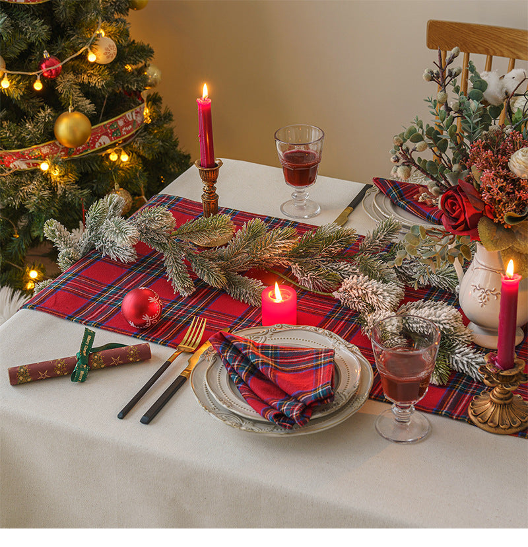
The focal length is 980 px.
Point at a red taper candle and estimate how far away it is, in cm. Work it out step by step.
Position in the image: (507, 318)
Edges: (505, 368), (511, 260)
Size in pixels = sqrt((511 - 505)^2 + (368 - 260)^2) = 108 px
True size: about 13.8 cm
Depth = focal length * true size / size in pixels = 980 * 13.8 / 108 = 125.2 cm
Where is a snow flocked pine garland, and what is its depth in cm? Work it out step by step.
Position in the image: (270, 254)
Edges: (49, 220), (458, 313)
Size in pixels = sqrt((458 - 49)^2 + (313 - 220)^2) = 419 px
True size: about 72.0 cm
Depth = focal length * true size / size in pixels = 980 * 72.0 / 419 = 168.4 cm
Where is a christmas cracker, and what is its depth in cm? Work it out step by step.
Position in the image: (71, 363)
Edges: (9, 377), (149, 349)
Size in pixels = sqrt((149 - 9)^2 + (377 - 349)^2) = 143 px
True size: about 21.3 cm
Depth = focal length * true size / size in pixels = 980 * 21.3 / 143 = 146.0 cm
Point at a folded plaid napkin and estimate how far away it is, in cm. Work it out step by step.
Position in the image: (278, 377)
Edges: (209, 340), (332, 400)
Size in pixels = sqrt((332 - 209)^2 + (400 - 340)^2) = 137 px
True size: about 19.1 cm
Depth = focal length * true size / size in pixels = 980 * 19.1 / 137 = 136.6 cm
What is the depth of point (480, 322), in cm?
147.9
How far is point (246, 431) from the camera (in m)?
1.31
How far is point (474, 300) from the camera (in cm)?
146.9
